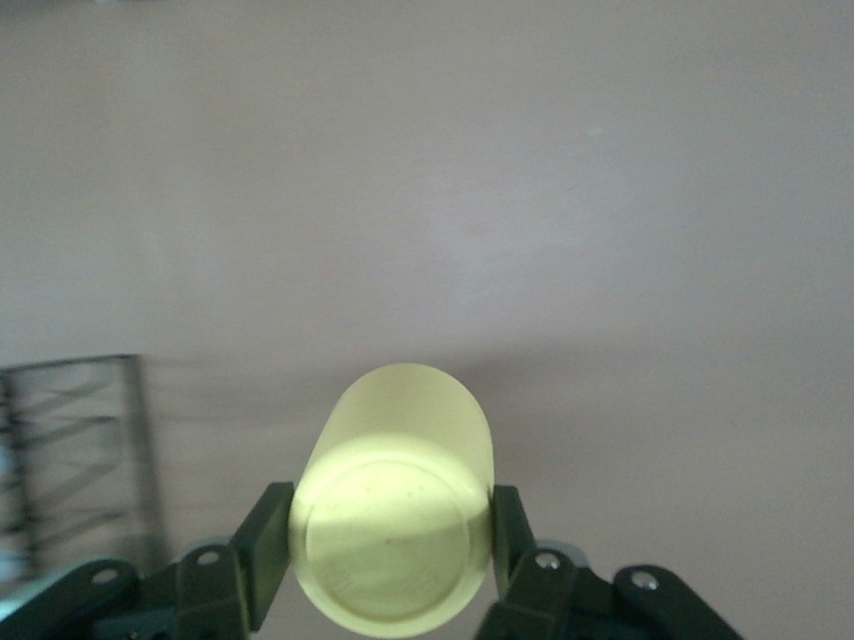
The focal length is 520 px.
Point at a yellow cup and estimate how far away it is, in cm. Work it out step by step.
Location: (390, 536)
Edge pixels: (295, 496), (489, 504)
Span in the image = √((489 − 295)² + (504 − 496)²) = 194 px
True span ≈ 5.1 cm
Depth = focal length × true span ÷ span in the image = 520 × 5.1 ÷ 194 = 13.7 cm
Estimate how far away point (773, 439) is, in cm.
40.9
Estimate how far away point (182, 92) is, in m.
0.443
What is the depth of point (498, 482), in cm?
43.4
